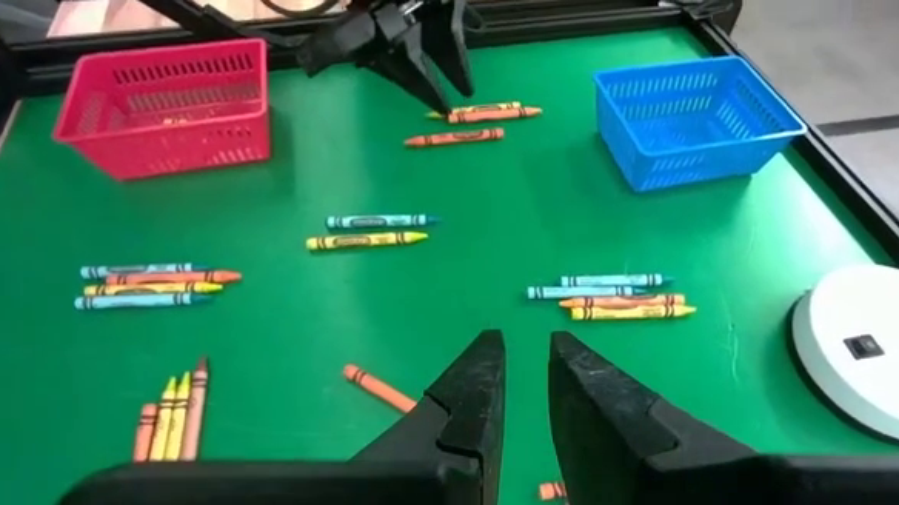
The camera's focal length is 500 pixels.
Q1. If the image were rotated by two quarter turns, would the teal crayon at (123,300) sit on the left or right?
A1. right

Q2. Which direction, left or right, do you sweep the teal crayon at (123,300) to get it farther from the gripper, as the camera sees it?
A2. left

